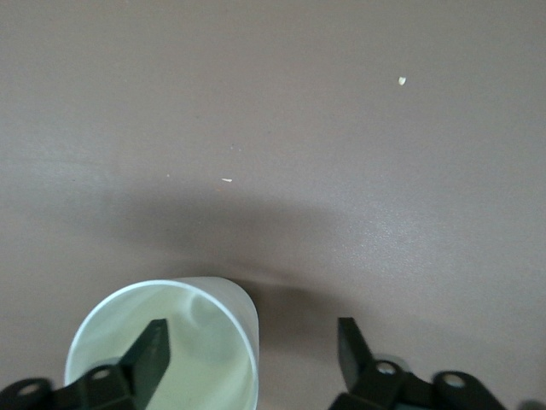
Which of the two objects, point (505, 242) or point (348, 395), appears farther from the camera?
point (505, 242)

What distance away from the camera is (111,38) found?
22.3cm

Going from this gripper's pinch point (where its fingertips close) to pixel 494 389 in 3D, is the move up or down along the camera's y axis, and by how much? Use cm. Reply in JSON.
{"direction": "down", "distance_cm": 4.7}

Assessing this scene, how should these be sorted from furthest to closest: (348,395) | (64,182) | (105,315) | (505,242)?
(64,182) → (505,242) → (105,315) → (348,395)

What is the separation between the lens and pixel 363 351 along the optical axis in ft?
0.392

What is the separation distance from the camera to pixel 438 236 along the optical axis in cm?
19.9

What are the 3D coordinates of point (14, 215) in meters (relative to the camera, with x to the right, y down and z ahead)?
(-0.176, 0.006, 0.220)

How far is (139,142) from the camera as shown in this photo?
217mm

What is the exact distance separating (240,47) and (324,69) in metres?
0.057

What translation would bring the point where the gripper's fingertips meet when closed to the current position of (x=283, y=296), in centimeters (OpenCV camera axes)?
(1.6, -0.4, 4.0)

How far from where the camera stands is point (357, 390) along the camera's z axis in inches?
3.65

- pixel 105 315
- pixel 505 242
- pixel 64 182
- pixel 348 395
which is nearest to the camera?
pixel 348 395

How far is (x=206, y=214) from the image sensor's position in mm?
210

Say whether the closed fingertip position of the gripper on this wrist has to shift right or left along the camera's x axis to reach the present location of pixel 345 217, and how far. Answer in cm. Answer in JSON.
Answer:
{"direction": "right", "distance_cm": 5.5}

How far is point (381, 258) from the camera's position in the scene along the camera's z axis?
0.201m

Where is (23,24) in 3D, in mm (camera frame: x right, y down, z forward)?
(-175, -127, 228)

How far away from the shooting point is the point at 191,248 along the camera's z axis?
0.688 ft

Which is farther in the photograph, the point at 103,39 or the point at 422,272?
the point at 103,39

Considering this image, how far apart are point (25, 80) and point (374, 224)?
25.4 cm

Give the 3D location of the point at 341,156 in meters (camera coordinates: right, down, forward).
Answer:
(0.042, -0.031, 0.207)

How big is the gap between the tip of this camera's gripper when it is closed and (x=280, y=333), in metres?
0.045

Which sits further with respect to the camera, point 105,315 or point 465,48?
point 465,48

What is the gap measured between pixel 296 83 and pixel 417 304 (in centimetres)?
15.6

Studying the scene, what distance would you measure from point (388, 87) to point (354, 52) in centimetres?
3.2

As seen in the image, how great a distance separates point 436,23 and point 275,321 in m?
0.213

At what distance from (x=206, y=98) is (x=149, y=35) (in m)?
0.061

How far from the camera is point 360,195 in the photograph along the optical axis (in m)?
0.204
